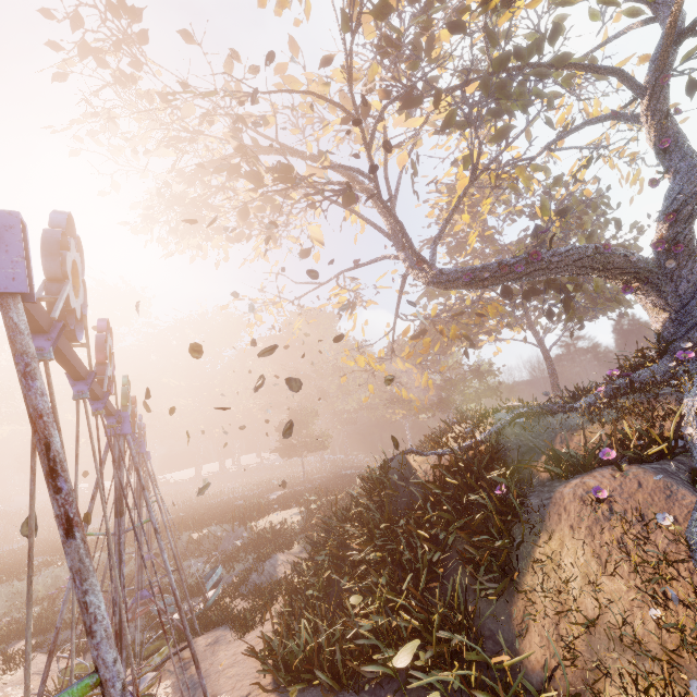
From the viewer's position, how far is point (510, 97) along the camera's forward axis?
11523 mm

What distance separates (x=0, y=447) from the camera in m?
70.4

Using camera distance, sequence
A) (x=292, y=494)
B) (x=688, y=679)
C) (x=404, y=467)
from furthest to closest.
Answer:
(x=292, y=494), (x=404, y=467), (x=688, y=679)

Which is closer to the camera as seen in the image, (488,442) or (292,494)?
(488,442)

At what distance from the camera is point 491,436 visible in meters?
11.0

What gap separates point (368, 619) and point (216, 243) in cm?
2421

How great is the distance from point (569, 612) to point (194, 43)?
64.6 feet

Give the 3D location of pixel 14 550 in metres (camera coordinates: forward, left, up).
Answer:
(29.28, 28.05, -16.97)

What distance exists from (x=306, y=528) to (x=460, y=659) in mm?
15098

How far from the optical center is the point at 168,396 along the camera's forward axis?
61.5 m

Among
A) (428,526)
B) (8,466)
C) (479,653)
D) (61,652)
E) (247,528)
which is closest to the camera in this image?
(479,653)

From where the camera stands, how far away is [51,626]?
13.4 m

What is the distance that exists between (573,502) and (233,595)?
483 inches

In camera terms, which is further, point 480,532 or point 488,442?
point 488,442

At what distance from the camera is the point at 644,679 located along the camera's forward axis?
15.1ft

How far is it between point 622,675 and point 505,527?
317 cm

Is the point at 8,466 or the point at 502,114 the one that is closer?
the point at 502,114

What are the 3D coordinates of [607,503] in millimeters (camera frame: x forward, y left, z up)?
(6715, -4984, -2990)

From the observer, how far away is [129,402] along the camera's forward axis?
8.46m

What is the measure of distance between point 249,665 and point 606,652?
809 cm

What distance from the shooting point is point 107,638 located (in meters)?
1.36

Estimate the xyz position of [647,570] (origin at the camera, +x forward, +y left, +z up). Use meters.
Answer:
(5.67, -4.87, -3.61)

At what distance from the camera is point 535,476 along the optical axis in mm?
9453
